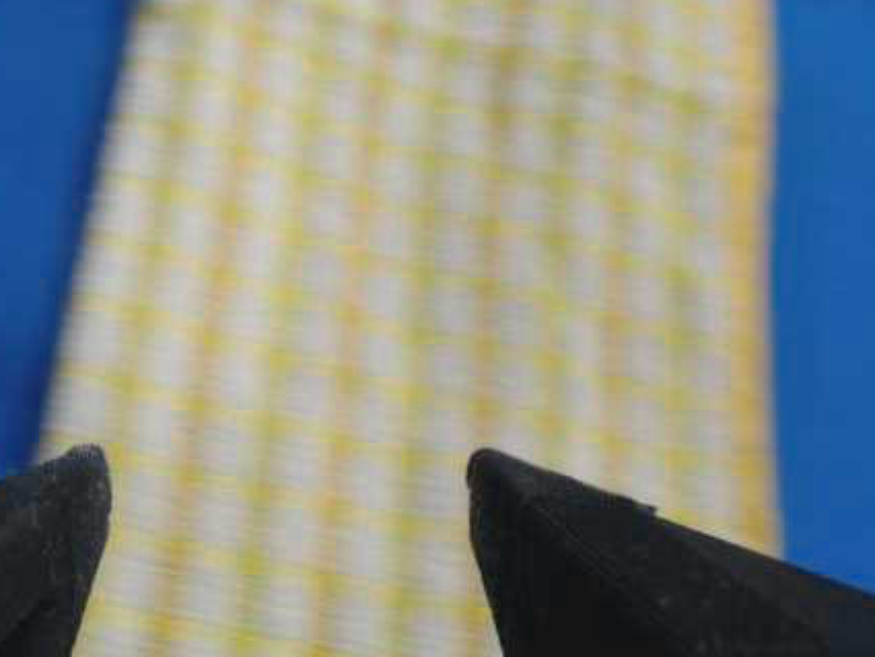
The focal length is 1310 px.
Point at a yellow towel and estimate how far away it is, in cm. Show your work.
Location: (429, 211)
Edge pixels: (51, 402), (767, 414)
Apparent span = √((767 - 51)² + (414 - 402)²) = 716 px
Physical span ≈ 14.1 cm
Distance = focal length · physical span / apparent span = 1310 · 14.1 / 716 = 25.8 cm
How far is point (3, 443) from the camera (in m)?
0.230
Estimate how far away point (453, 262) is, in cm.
25.9
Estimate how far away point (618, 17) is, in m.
0.286
